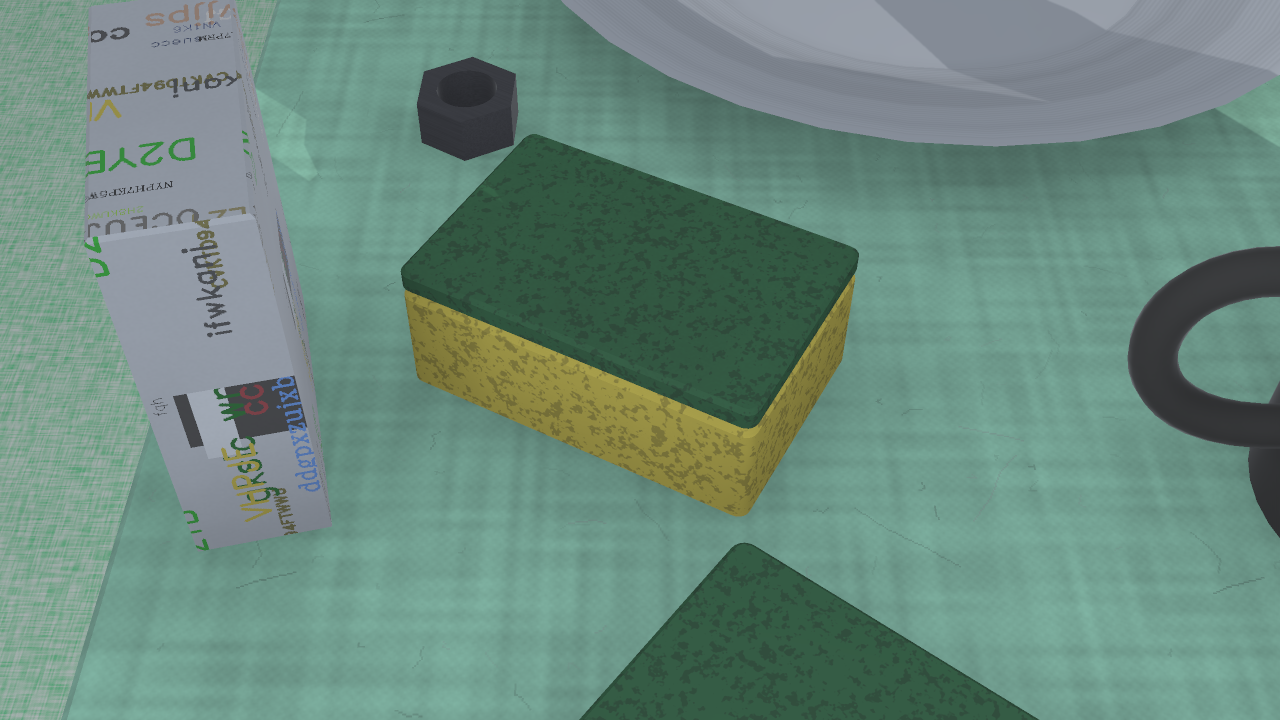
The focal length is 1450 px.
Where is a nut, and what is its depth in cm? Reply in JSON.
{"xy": [468, 123], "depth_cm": 39.1}
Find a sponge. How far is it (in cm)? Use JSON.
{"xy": [632, 318], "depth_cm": 30.8}
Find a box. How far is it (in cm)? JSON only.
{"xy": [201, 267], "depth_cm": 25.4}
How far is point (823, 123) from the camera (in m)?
0.38
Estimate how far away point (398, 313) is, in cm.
36.0
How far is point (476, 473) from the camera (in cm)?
32.6
